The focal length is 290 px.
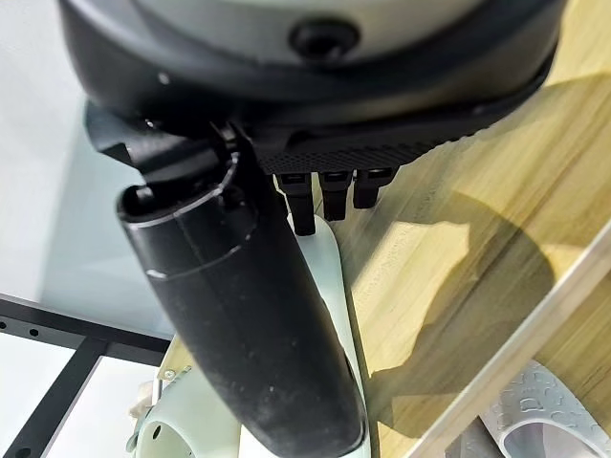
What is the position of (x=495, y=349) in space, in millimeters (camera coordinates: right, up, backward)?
(62, -39, -94)

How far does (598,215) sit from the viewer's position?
80mm

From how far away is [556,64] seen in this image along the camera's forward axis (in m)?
0.111

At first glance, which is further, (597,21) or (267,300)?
(597,21)

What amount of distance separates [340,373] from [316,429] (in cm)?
1.8

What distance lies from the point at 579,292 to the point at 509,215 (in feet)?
0.108

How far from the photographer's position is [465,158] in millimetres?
135

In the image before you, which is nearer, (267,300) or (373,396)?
(267,300)

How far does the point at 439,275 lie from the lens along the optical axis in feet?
0.407

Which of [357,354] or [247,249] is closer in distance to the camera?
[247,249]

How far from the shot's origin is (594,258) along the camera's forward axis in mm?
79

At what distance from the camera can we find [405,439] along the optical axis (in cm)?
10.9

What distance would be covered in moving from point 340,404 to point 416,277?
69mm

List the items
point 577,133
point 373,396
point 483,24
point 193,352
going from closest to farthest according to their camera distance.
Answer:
point 483,24
point 193,352
point 577,133
point 373,396

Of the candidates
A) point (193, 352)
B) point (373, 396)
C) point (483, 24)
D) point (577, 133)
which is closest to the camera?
point (483, 24)

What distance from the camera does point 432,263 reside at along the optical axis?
5.09 inches

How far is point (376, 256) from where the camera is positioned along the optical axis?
0.165 m

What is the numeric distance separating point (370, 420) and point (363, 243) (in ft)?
0.308

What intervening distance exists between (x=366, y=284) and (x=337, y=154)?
112 millimetres

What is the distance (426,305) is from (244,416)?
85 mm

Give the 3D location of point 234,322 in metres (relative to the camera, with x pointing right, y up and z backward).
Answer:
(-0.015, -0.020, -0.060)

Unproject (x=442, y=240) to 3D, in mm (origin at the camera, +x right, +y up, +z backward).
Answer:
(60, -5, -129)

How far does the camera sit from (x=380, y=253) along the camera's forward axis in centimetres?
16.4
